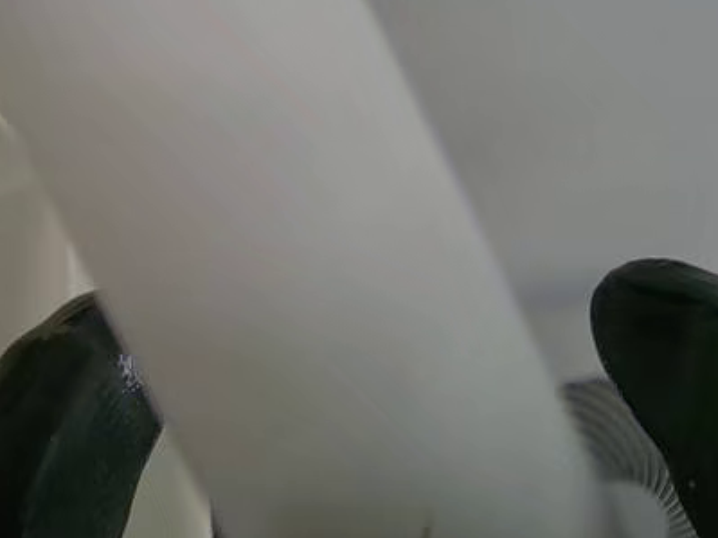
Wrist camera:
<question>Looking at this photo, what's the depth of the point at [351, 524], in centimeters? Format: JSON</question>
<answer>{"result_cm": 6.6}</answer>
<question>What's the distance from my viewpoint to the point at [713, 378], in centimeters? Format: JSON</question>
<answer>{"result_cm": 7.8}</answer>
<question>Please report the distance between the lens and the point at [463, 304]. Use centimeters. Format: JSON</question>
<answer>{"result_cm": 6.9}</answer>
